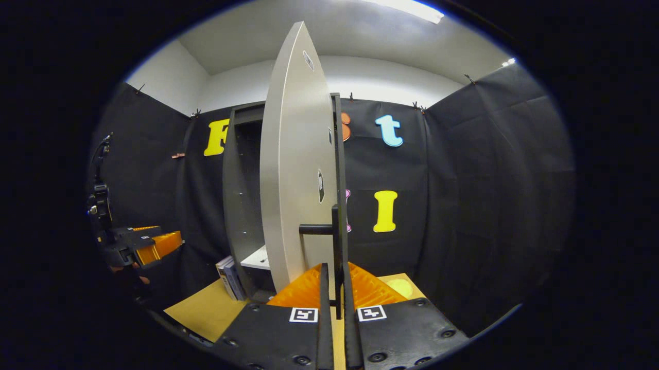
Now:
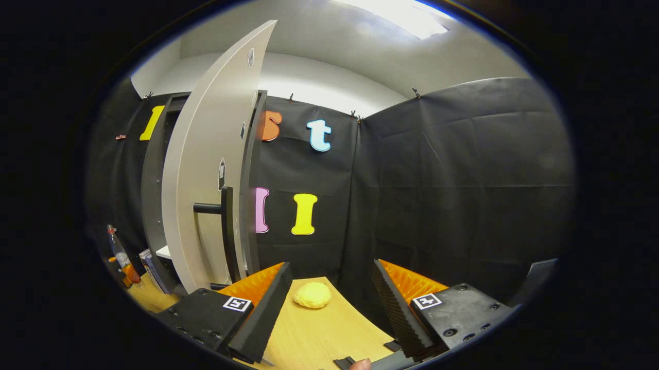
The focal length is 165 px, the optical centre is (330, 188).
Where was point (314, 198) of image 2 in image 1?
[394, 194]
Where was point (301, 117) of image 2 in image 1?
[368, 114]
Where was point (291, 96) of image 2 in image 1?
[351, 95]
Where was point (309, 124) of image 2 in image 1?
[377, 121]
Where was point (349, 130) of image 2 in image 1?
[416, 122]
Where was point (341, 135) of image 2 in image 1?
[410, 128]
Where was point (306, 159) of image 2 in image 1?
[381, 156]
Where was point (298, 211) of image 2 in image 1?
[380, 208]
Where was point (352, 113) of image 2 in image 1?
[414, 104]
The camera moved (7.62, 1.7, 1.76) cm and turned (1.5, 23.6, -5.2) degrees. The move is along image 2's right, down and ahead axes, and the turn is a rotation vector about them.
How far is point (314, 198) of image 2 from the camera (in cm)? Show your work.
In image 1: (394, 194)
Lens distortion: small
With the camera's turn undone = (394, 194) rotated by (-1.5, -23.6, 5.2) degrees = (322, 200)
Disparity in x = 322 − 314 = 8 px, too small to triangulate
Depth by eye ≈ 106.7 cm
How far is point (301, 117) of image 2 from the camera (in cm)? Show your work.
In image 1: (368, 114)
Lens distortion: too large to triangulate
Depth by eye ≈ 102.5 cm
